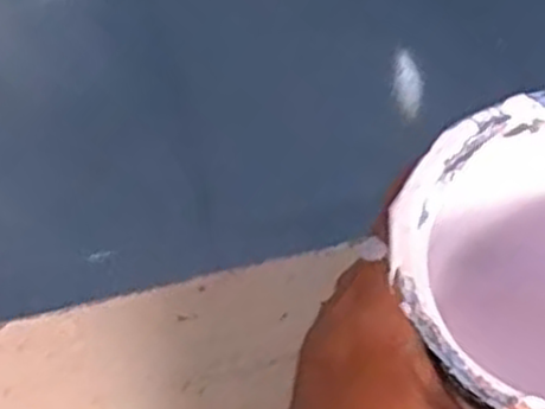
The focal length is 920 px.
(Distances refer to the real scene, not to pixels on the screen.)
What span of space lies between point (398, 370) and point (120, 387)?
124 mm

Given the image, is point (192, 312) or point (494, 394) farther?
point (192, 312)

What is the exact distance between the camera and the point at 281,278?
36.1 cm

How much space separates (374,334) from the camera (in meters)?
0.259

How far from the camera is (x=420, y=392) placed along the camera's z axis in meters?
0.252

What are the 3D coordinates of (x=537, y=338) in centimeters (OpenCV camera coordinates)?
(8.8, 4.4, 30.3)

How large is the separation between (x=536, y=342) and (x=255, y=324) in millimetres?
104

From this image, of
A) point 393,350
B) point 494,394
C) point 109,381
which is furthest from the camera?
point 109,381

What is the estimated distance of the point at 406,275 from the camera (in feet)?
0.742

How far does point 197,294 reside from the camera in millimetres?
357

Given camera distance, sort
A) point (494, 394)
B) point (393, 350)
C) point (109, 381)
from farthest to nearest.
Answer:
point (109, 381) > point (393, 350) > point (494, 394)

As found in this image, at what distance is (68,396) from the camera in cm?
33.7

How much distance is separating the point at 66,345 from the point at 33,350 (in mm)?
12

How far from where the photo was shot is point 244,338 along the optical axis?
346 millimetres

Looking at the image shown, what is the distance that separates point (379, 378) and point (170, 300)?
4.75 inches

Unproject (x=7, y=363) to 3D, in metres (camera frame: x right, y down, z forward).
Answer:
(-0.096, 0.057, 0.343)

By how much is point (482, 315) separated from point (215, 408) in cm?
10.0

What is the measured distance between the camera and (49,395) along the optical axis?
337 mm

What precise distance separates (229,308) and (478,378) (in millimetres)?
155

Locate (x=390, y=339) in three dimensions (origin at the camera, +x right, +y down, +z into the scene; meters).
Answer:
(0.033, 0.037, 0.257)

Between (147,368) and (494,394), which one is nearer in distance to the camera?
(494,394)

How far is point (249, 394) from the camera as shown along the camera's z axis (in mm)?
333
